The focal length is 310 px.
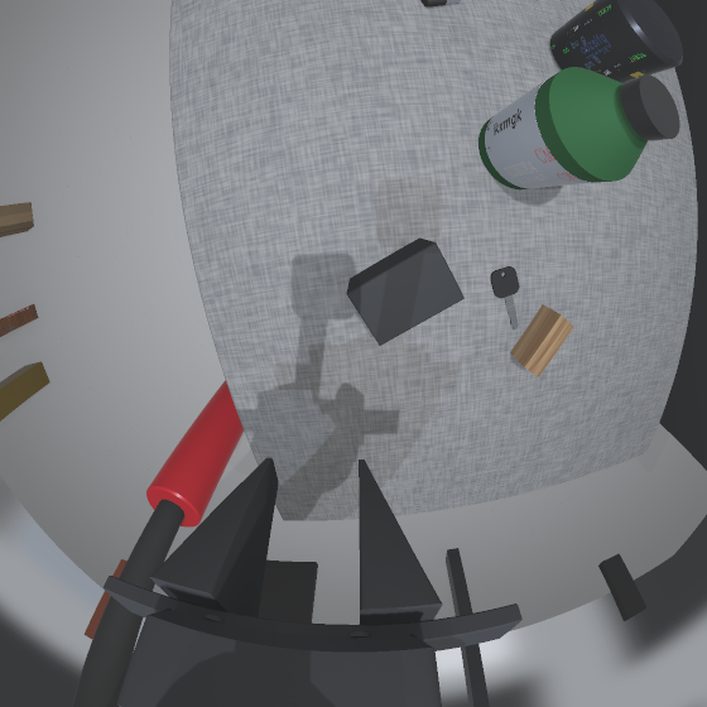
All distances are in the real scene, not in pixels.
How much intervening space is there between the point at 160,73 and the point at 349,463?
4.293ft

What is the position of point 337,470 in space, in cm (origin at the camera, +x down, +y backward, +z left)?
(12.9, -32.9, 1.7)

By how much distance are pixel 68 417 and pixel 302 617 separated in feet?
5.580

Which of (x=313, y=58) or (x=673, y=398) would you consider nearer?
(x=313, y=58)

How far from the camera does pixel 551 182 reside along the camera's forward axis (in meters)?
0.154

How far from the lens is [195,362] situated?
41.77 inches

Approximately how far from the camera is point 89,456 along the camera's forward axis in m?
1.345

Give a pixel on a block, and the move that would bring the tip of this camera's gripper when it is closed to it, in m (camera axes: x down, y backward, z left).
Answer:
(542, 340), offset (-0.059, -0.109, -0.174)

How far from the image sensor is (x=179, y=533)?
1.565 m

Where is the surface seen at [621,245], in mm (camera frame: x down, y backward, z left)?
(-108, -218, -267)

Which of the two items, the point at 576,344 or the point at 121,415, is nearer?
the point at 576,344

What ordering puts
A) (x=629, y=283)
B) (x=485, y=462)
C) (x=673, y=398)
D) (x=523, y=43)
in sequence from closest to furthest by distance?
1. (x=523, y=43)
2. (x=629, y=283)
3. (x=485, y=462)
4. (x=673, y=398)

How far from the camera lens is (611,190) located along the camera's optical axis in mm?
197

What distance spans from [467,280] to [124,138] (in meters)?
1.248

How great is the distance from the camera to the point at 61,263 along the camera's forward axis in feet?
2.930

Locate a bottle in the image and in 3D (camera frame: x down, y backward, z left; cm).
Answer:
[576,130], at (-10.6, -9.5, -10.6)

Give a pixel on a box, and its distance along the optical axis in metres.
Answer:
[404, 289], 0.191 metres

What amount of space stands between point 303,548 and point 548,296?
70.09 inches

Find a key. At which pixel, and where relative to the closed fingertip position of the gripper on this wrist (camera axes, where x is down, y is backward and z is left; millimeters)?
(506,289), offset (-103, -121, -146)

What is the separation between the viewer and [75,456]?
1366mm

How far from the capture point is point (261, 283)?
249 millimetres
